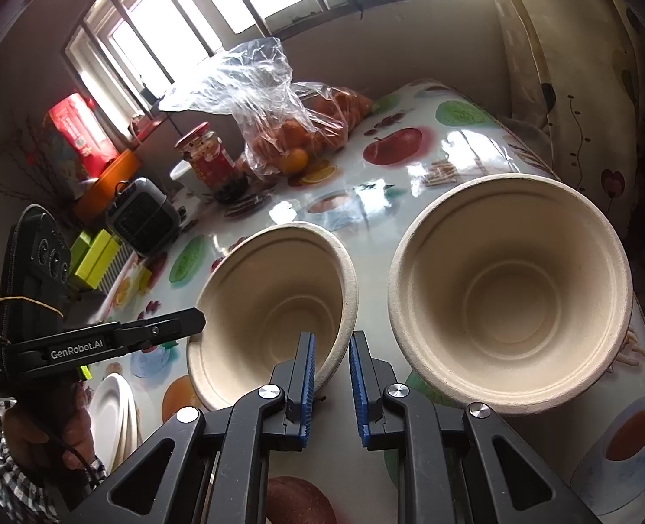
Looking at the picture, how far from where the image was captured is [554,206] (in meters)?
0.106

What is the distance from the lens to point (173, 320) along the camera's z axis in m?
0.152

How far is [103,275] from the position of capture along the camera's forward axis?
0.524m

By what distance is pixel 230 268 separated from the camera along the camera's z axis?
19.6 cm

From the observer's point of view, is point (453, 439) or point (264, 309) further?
point (264, 309)

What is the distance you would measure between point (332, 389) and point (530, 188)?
0.176 metres

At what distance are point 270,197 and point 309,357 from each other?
0.982 feet

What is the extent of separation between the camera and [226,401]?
136mm

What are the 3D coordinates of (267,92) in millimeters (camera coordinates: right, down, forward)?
(-87, -267, 352)

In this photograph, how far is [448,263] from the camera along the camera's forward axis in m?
0.149

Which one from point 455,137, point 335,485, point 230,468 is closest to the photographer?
point 230,468

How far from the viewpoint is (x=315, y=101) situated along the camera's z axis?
34.7cm

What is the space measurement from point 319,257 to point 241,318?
0.263ft

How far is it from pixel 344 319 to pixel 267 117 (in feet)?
1.128

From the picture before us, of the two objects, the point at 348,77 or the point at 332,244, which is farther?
the point at 348,77

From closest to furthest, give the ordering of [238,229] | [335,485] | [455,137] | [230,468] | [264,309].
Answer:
1. [230,468]
2. [335,485]
3. [264,309]
4. [455,137]
5. [238,229]

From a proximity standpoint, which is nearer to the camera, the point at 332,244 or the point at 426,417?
the point at 426,417

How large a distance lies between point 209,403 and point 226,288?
0.299 ft

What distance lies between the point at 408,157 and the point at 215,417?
0.299 metres

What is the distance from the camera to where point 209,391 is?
14.0 cm

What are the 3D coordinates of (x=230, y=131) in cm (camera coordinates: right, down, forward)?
(-24.0, -34.0, 60.5)

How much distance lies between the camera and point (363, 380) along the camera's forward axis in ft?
0.278

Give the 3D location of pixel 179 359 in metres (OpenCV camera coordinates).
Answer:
(-0.151, 0.102, 0.239)
